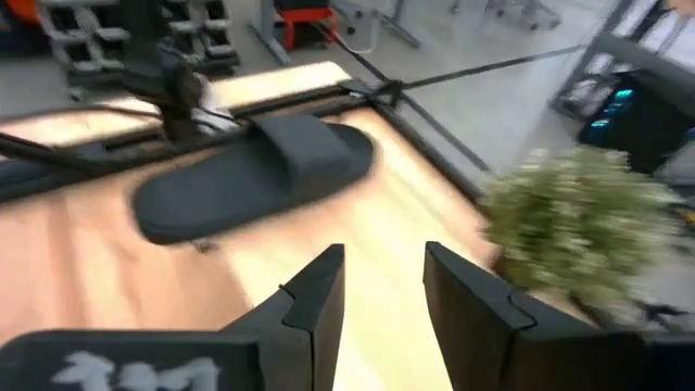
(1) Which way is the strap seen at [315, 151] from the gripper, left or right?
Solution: left
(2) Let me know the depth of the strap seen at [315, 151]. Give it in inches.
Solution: ~12.5 inches
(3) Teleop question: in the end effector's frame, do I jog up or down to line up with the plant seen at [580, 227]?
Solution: down
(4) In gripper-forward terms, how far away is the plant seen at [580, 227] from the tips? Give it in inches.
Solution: ~8.0 inches
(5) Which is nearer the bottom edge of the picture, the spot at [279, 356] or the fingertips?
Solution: the spot at [279, 356]
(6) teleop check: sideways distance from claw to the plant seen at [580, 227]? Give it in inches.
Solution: right: 8.2 inches
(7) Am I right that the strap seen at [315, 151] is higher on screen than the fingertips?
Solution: yes
